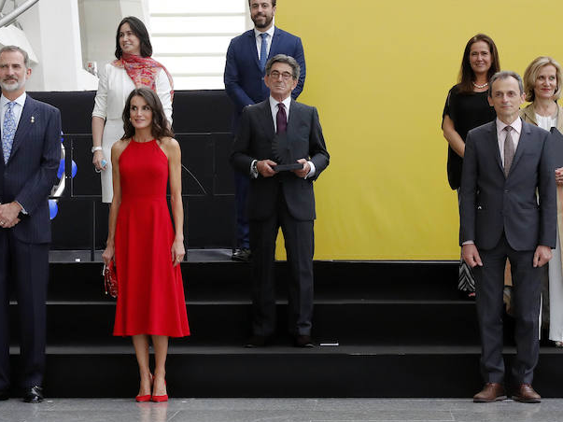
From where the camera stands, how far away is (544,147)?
683cm

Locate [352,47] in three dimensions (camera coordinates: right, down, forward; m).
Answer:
(0.47, -1.09, 8.74)

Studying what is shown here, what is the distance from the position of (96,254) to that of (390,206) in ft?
9.39

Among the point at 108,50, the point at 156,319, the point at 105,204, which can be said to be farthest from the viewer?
the point at 108,50

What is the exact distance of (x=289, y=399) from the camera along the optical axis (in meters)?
7.18

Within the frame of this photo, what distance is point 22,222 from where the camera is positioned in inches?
269

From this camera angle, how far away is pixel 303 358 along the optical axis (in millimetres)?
7251

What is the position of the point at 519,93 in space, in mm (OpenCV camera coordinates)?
(1217, -601, 6798)

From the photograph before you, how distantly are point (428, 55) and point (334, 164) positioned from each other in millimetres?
955

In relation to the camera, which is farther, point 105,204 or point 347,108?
point 105,204

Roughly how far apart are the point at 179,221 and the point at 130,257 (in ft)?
1.06

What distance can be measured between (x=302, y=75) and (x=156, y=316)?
216cm

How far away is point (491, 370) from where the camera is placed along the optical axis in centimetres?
693

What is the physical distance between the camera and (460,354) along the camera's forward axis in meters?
7.27

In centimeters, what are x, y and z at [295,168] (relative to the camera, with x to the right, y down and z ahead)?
(8, -24, 737)

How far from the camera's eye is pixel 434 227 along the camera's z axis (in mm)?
8796

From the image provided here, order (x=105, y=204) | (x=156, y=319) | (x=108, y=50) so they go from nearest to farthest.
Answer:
(x=156, y=319) → (x=105, y=204) → (x=108, y=50)

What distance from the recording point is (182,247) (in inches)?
274

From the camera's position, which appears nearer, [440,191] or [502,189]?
[502,189]

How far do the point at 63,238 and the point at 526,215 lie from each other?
16.9ft

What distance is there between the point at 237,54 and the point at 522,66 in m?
1.95

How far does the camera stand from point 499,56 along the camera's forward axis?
325 inches

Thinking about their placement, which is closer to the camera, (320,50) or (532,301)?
(532,301)
